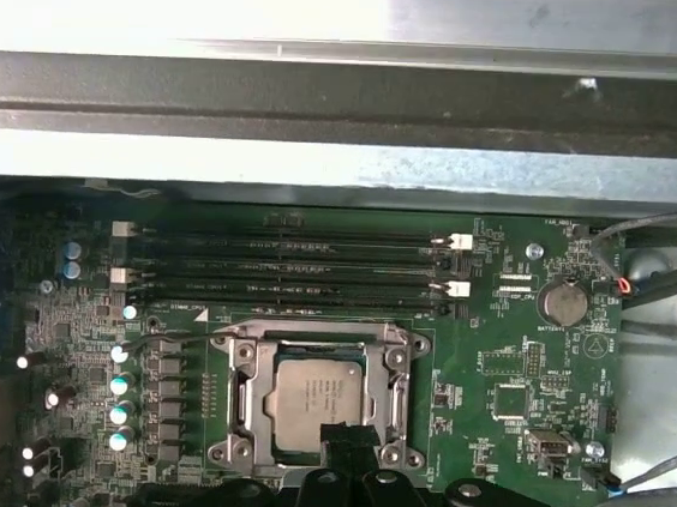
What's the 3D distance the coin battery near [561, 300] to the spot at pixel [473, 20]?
Just about 15.0 cm.
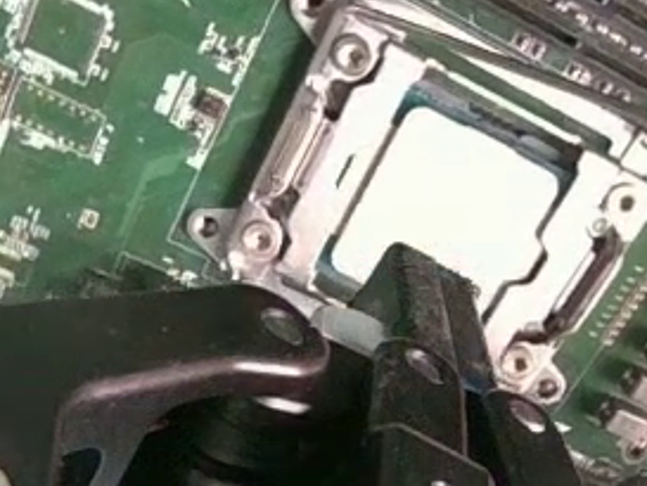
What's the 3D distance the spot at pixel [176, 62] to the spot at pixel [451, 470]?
Just about 14.5 cm.
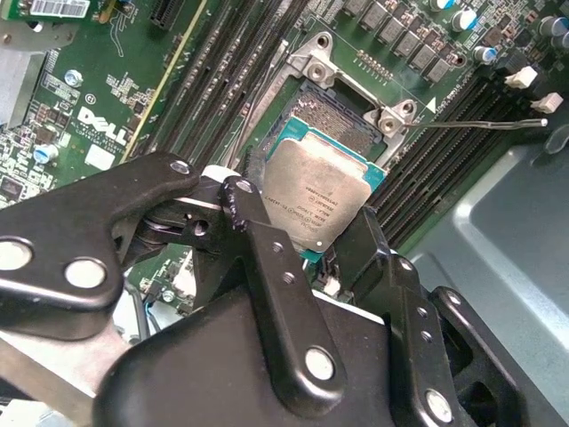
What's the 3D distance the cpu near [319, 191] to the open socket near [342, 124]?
Just about 5.9 cm.
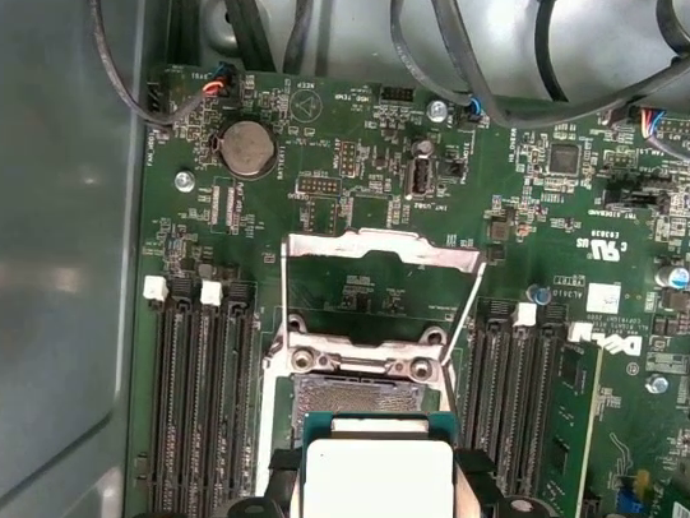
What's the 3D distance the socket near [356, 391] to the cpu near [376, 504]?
Just about 6.1 cm.
